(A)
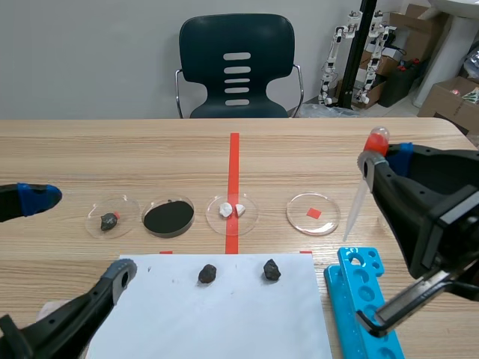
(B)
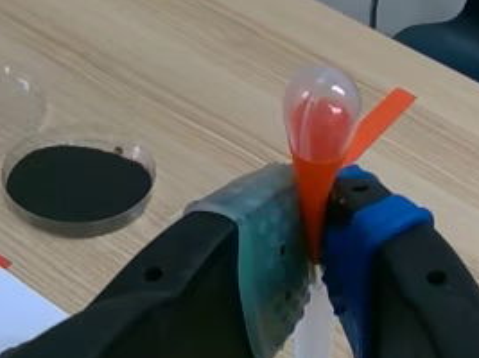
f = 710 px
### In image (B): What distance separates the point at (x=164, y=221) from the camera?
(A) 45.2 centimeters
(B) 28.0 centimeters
(A) 45.2 centimeters

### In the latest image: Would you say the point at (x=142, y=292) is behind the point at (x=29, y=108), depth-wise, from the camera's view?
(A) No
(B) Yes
(A) No

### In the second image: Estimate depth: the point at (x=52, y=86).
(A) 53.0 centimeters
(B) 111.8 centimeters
(A) 53.0 centimeters

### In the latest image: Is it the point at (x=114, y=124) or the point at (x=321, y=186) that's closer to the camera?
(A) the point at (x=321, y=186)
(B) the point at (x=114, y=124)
(A) the point at (x=321, y=186)

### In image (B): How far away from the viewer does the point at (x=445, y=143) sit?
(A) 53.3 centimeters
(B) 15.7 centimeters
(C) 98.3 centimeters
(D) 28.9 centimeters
(A) 53.3 centimeters

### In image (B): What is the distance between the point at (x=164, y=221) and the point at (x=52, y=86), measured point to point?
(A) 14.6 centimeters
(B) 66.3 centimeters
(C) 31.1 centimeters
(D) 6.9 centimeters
(A) 14.6 centimeters

